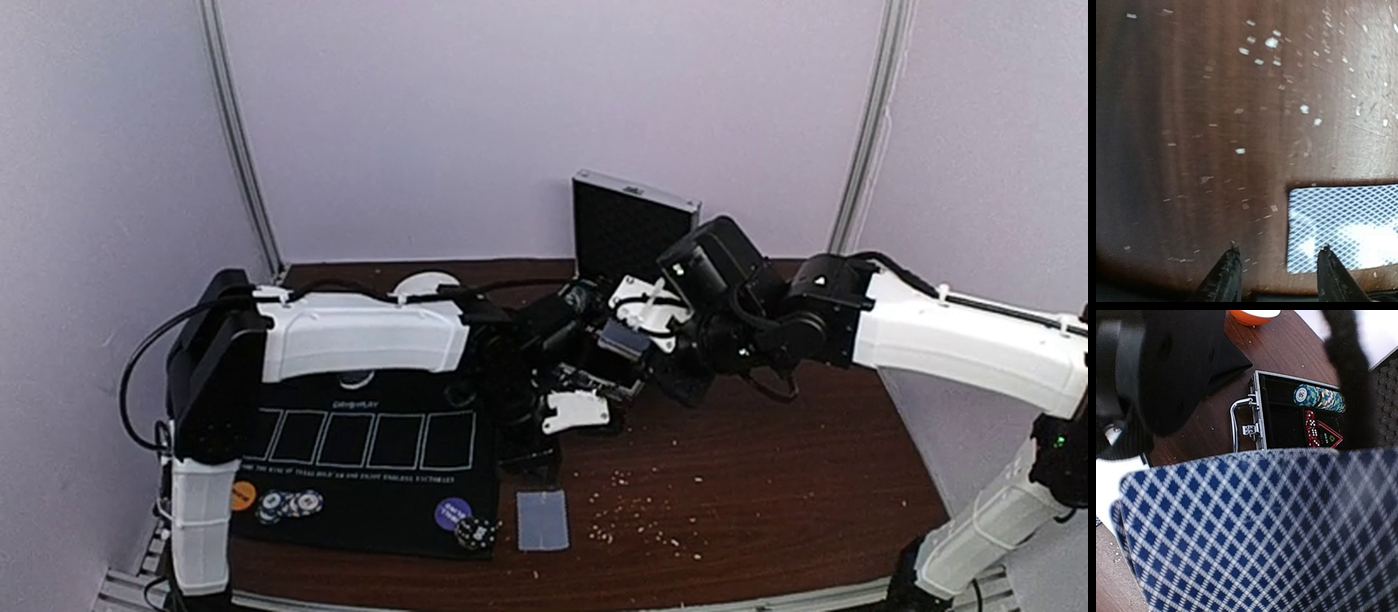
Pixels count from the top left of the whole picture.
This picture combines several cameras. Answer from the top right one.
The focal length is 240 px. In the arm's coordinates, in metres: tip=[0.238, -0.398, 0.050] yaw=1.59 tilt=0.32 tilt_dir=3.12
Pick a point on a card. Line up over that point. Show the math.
Card: pixel (1353, 226)
Where the gripper would land: (1279, 216)
Gap right in the picture ≈ 0.046 m
Gap up in the picture ≈ -0.010 m
Picture right, in the arm's axes = (cos(yaw), sin(yaw)) = (cos(1.59), sin(1.59)) = (-0.019, 1.000)
Picture up, in the arm's axes = (-sin(yaw), cos(yaw)) = (-1.000, -0.019)
Move = gap right × picture right + gap up × picture up = 0.046 × (-0.019, 1.000) + (-0.010) × (-1.000, -0.019) = (0.009, 0.046) m
Goal = tip + move = (0.238, -0.398) + (0.009, 0.046) = (0.247, -0.352) m
Distance to move = √(0.009² + 0.046²) = 0.047 m
Lined up before moving (within 0.02 m)? 0.047 ≥ 0.02, so no
